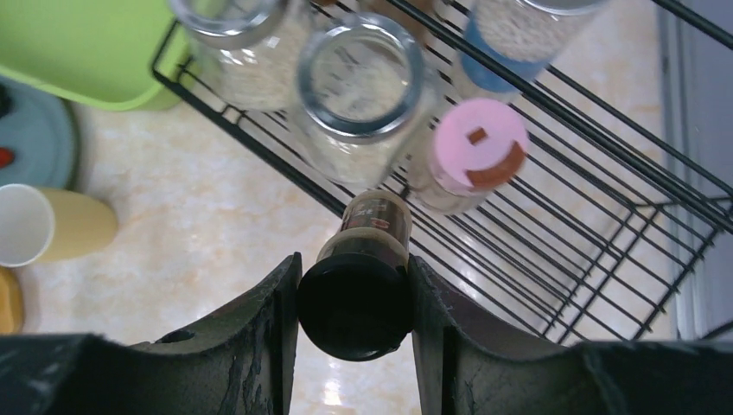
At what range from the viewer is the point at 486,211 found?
42.8cm

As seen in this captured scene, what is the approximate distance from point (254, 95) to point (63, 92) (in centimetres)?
27.9

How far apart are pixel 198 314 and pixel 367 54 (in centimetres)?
38.2

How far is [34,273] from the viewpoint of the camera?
1.519 feet

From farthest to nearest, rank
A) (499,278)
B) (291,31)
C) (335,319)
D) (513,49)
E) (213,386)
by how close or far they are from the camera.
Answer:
1. (499,278)
2. (291,31)
3. (513,49)
4. (335,319)
5. (213,386)

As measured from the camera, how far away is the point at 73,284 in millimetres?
459

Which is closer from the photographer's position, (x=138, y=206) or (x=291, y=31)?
(x=291, y=31)

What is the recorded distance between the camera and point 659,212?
0.418 metres

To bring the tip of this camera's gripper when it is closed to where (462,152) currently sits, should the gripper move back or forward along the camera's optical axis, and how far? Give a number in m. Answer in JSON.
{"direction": "forward", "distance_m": 0.038}

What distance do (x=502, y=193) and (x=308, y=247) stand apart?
0.235m

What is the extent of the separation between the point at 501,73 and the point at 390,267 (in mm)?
127

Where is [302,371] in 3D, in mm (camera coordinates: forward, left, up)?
(436, 76, -189)

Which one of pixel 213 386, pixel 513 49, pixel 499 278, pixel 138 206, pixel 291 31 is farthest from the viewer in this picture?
pixel 138 206

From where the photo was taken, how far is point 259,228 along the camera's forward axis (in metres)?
0.447

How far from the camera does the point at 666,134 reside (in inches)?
16.66

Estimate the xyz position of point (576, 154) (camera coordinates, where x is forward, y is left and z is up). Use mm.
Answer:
(426, -241, 64)

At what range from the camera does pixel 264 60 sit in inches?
8.91

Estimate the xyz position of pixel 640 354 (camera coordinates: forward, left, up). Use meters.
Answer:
(0.033, -0.025, -0.013)

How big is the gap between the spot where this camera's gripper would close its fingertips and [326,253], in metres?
0.016

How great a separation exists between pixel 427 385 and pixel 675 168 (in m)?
0.472

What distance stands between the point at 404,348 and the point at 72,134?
47.2cm

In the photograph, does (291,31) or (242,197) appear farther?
(242,197)

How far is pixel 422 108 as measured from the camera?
20.3 cm

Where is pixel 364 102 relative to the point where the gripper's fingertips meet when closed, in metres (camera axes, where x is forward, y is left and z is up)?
(0.049, -0.003, 0.077)

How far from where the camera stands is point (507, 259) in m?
0.426

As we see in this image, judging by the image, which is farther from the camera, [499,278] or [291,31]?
[499,278]

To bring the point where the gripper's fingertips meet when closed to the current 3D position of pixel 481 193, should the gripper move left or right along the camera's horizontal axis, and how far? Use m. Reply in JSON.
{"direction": "right", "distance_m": 0.067}
